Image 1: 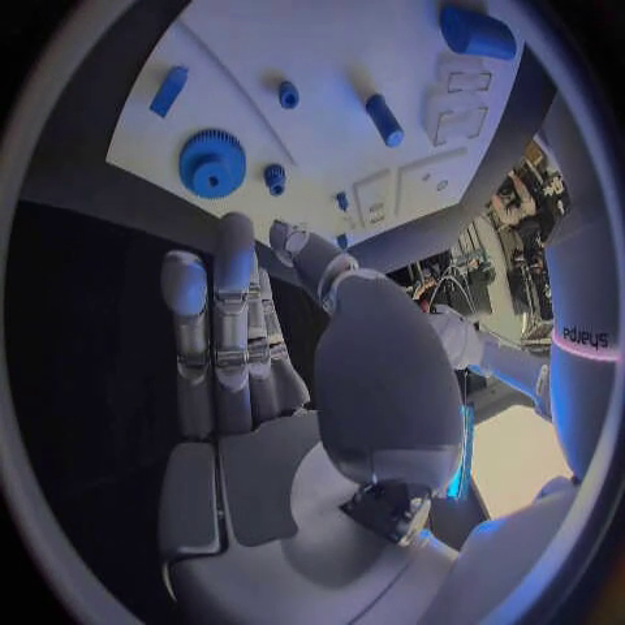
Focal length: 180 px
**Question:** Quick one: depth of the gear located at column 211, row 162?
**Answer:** 4.3 inches

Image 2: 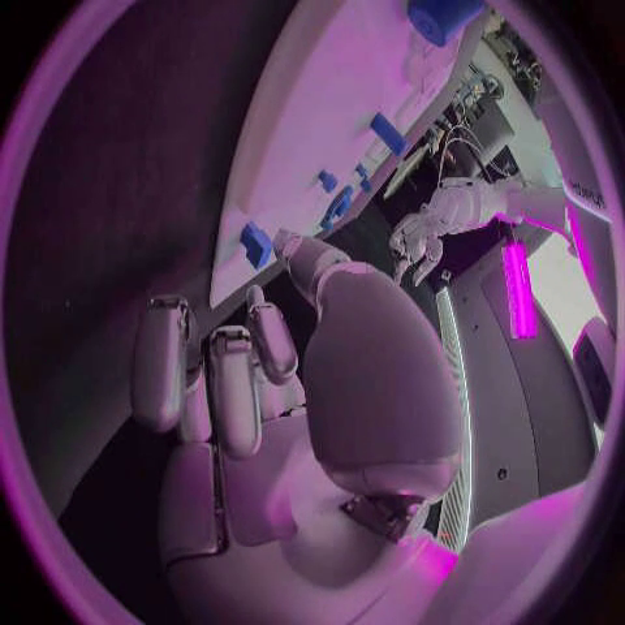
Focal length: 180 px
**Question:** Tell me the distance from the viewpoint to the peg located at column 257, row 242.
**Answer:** 4.7 inches

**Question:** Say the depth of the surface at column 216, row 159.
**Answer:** 2.8 inches

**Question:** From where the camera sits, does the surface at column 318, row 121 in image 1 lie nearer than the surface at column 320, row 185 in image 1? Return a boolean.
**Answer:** true

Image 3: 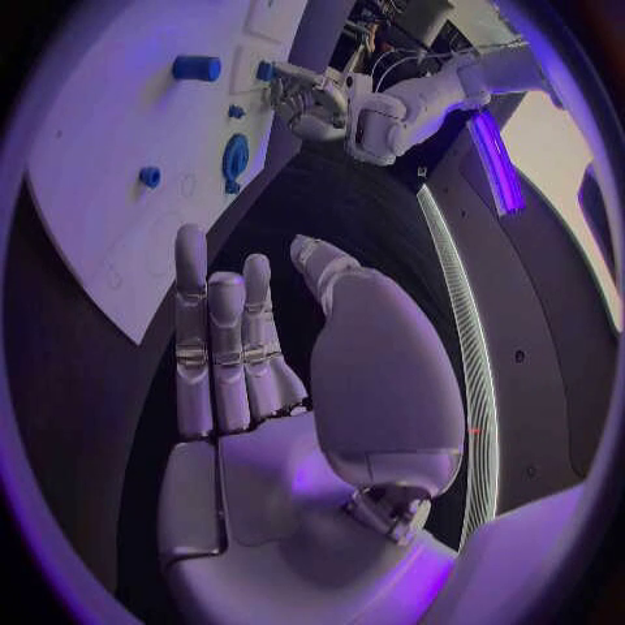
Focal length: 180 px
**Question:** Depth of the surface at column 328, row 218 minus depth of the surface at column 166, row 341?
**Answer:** 37.8 inches

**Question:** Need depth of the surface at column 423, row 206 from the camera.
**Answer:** 79.1 inches

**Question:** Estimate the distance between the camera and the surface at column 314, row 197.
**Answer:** 48.9 inches

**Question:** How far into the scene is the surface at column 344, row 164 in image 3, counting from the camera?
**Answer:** 64.6 inches

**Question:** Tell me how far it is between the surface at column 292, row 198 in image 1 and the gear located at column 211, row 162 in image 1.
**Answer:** 4.5 inches

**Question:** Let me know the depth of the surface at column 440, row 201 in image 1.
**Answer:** 9.9 inches

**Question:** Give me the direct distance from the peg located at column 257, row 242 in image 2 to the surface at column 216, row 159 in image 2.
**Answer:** 2.2 inches

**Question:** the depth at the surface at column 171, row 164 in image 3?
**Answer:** 4.7 inches

